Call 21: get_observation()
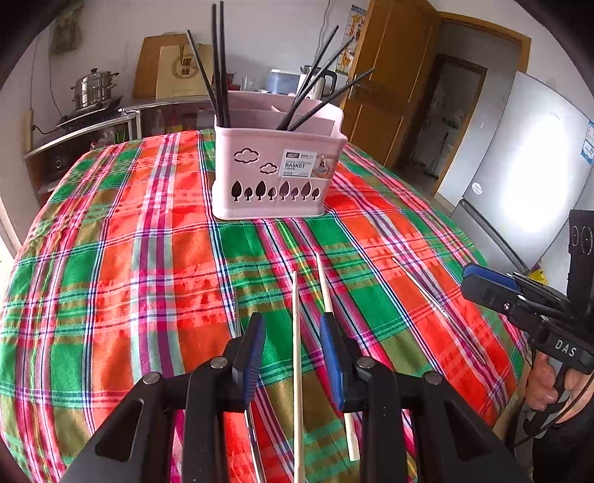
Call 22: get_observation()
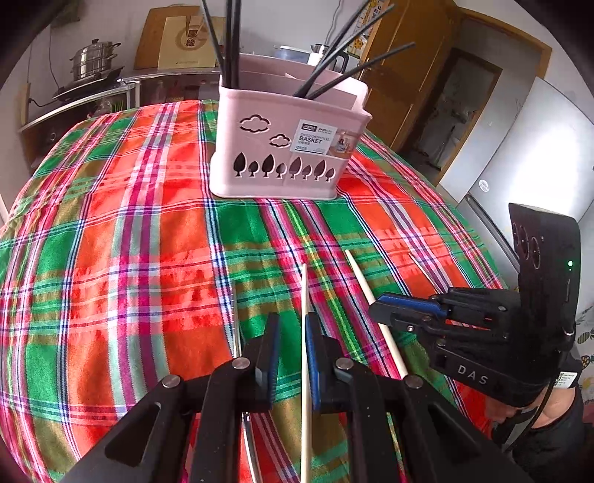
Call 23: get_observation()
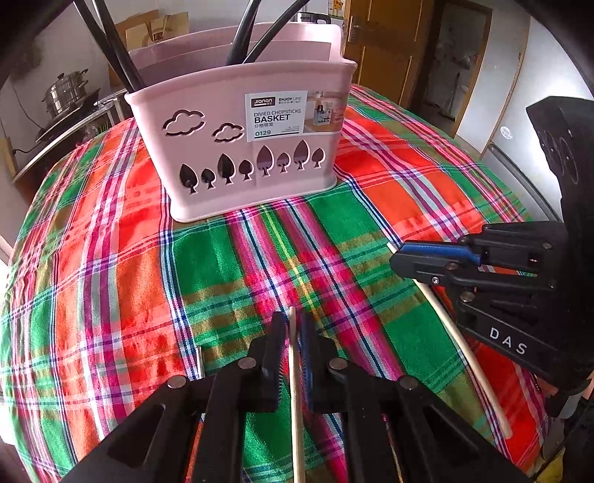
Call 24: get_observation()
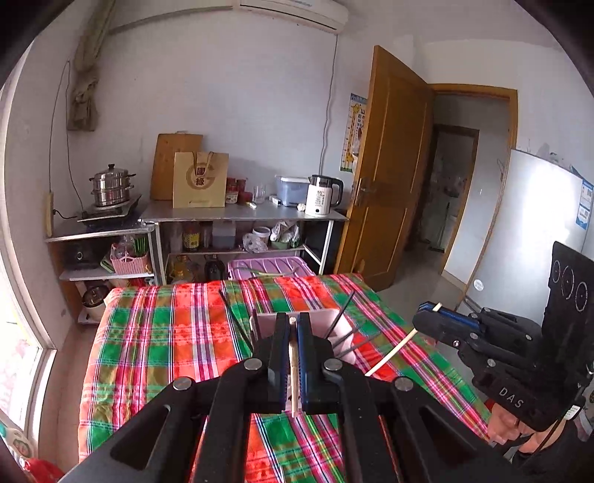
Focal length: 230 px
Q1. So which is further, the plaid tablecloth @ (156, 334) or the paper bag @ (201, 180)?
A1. As for the plaid tablecloth @ (156, 334) and the paper bag @ (201, 180), the farther away is the paper bag.

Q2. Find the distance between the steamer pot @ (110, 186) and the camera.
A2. The distance from the camera to the steamer pot @ (110, 186) is 87.7 cm.

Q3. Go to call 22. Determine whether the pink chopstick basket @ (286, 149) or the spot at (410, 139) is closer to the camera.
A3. Checking the pink chopstick basket @ (286, 149) against the spot at (410, 139), the one with less depth is the pink chopstick basket @ (286, 149).

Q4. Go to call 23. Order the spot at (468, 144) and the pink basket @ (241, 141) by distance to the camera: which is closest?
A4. Between the pink basket @ (241, 141) and the spot at (468, 144), the nearer to the camera turns out to be the pink basket @ (241, 141).

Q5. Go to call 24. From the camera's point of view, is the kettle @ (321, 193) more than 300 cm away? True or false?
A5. false

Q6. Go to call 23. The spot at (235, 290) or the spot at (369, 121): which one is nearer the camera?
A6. Of the spot at (235, 290) and the spot at (369, 121), nearest the camera position is the spot at (235, 290).

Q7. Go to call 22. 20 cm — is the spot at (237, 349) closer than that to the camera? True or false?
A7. true

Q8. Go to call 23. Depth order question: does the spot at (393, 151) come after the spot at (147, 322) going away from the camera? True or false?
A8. true

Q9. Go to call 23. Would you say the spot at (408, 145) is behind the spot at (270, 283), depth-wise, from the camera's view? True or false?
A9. true

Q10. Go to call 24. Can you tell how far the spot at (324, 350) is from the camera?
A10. Relative to the camera, the spot at (324, 350) sits at a depth of 8.8 cm.

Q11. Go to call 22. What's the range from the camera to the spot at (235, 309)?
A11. By my estimate, the spot at (235, 309) is 14.7 cm from the camera.

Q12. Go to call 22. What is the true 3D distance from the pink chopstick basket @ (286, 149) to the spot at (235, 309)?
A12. Going straight from the pink chopstick basket @ (286, 149) to the spot at (235, 309) covers 14.8 cm.

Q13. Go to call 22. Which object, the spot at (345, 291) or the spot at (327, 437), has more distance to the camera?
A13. Ranking the spot at (345, 291) and the spot at (327, 437) by depth, the farther comes out as the spot at (345, 291).

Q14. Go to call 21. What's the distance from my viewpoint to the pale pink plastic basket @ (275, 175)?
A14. The pale pink plastic basket @ (275, 175) has a depth from the camera of 24.0 cm.

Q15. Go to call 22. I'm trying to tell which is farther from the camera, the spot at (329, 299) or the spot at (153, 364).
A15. Of the two, the spot at (329, 299) and the spot at (153, 364), the farther is the spot at (329, 299).

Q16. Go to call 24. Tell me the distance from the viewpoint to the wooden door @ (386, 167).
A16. The distance between the lens and the wooden door @ (386, 167) is 138.2 cm.

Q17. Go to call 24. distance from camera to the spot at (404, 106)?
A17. From where the picture was taken, the spot at (404, 106) is about 121.2 cm away.

